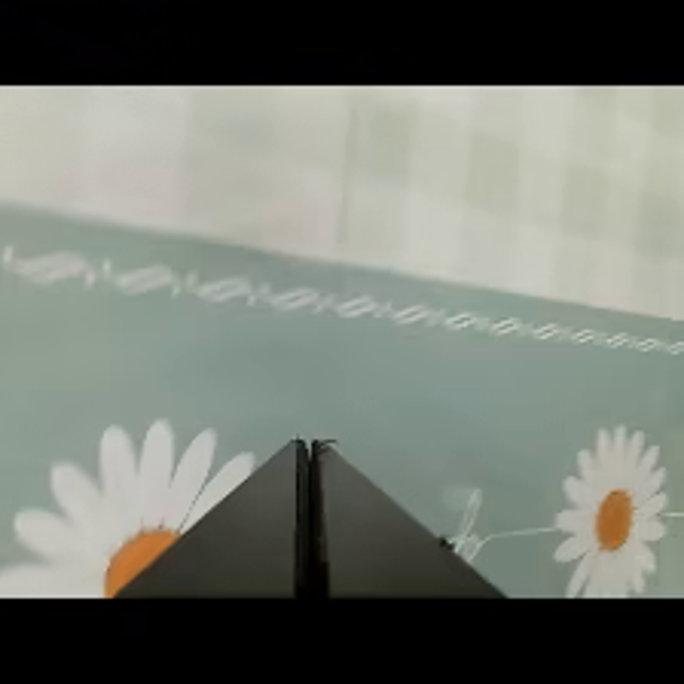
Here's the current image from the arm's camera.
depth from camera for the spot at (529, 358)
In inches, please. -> Depth: 16 in.
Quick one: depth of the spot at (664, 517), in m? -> Its depth is about 0.49 m.
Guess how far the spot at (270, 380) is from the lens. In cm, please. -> Maybe 32 cm.
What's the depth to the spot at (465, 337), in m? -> 0.38 m or so.
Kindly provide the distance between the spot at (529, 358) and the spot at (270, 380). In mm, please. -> That's roughly 167 mm.
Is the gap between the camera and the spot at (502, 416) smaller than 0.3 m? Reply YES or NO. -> NO
